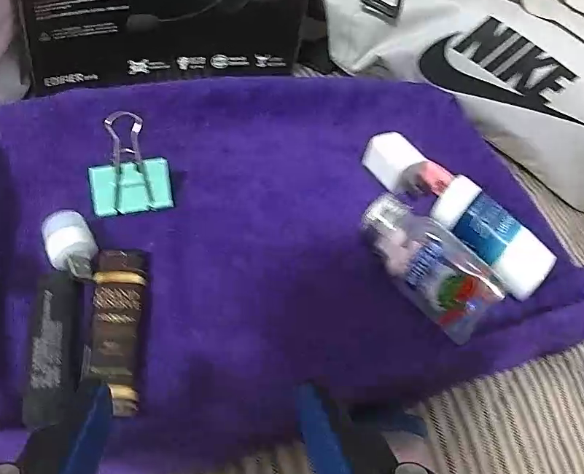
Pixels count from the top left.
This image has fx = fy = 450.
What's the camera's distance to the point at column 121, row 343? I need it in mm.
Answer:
about 171 millimetres
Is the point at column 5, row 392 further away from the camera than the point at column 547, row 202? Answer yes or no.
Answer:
no
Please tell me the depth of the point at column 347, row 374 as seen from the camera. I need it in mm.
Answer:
about 196 millimetres
